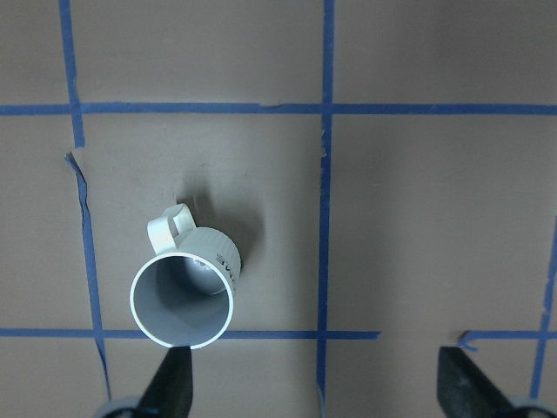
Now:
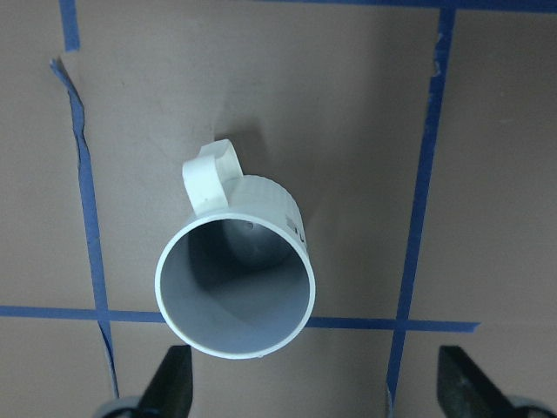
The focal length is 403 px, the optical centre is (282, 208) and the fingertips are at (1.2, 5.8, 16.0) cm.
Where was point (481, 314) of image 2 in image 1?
[381, 325]
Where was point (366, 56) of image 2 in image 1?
[277, 145]
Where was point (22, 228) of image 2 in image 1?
[41, 270]
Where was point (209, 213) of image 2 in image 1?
[163, 253]
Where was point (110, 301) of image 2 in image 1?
[104, 323]
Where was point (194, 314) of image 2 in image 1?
[163, 322]
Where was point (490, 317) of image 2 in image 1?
[388, 327]
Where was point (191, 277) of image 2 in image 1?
[158, 297]
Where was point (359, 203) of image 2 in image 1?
[282, 245]
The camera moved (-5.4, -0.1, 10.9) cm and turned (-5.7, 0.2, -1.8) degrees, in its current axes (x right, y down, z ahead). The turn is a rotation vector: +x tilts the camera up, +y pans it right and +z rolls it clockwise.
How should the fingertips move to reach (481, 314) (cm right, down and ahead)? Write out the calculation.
Same point in image 1: (381, 325)
Lens distortion: small
With the camera's turn undone = (381, 325) rotated by (5.7, -0.2, 1.8) degrees = (374, 285)
Disparity in x = 374 - 481 = -107 px
Pixels from centre = 374 - 282 = 92 px
Depth = (focal length × move right - pixels from centre × move ahead) / disparity = (403 × (-5.4) - 92 × 10.9) / (-107) = (-2176.2 - 1002.8) / (-107) = -3179 / (-107) = 29.7 cm
Right of the camera = (x - centre x) × depth / focal length = (481 - 282) × 29.7 / 403 = 14.7 cm
Down from the camera = (y - centre y) × depth / focal length = (314 - 208) × 29.7 / 403 = 7.8 cm
Offset = (right, down, depth) - fingertips = (14.7, 7.8, 29.7) - (1.2, 5.8, 16.0) = (13.5, 2.0, 13.7) cm
Between the fingers? no
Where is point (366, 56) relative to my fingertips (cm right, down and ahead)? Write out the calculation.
Same point in image 1: (277, 145)
Lens distortion: small
With the camera's turn undone = (277, 145) rotated by (5.7, -0.2, 1.8) degrees = (278, 103)
Disparity in x = 278 - 366 = -88 px
Pixels from centre = 278 - 282 = -4 px
Depth = (focal length × move right - pixels from centre × move ahead) / disparity = (403 × (-5.4) - (-4) × 10.9) / (-88) = (-2176.2 - (-43.6)) / (-88) = -2132.6 / (-88) = 24.2 cm
Right of the camera = (x - centre x) × depth / focal length = (366 - 282) × 24.2 / 403 = 5.0 cm
Down from the camera = (y - centre y) × depth / focal length = (56 - 208) × 24.2 / 403 = -9.1 cm
Offset = (right, down, depth) - fingertips = (5.0, -9.1, 24.2) - (1.2, 5.8, 16.0) = (3.8, -14.9, 8.2) cm
Between the fingers? no
